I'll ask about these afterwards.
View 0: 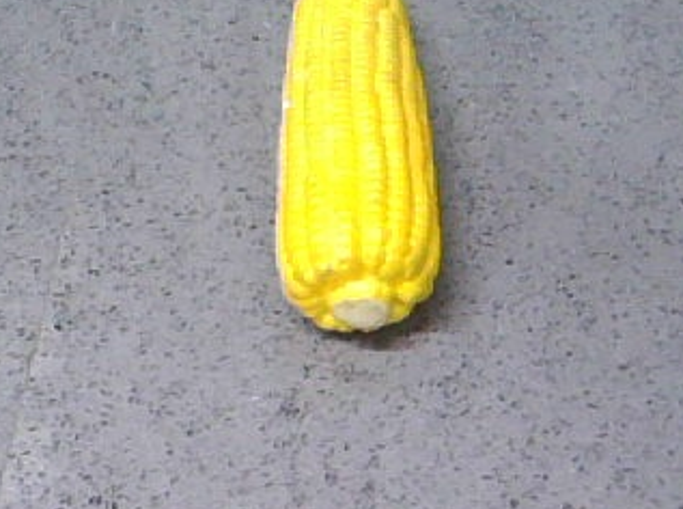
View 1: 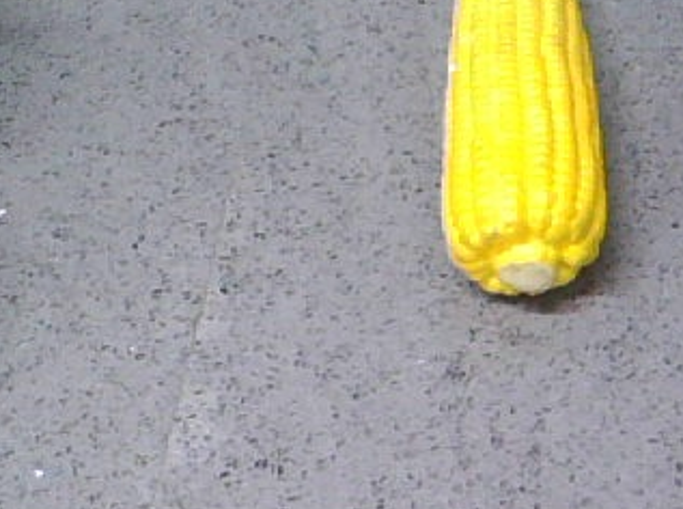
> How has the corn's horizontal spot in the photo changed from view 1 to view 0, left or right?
left
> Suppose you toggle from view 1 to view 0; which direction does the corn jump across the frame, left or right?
left
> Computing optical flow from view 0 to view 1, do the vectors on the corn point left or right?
right
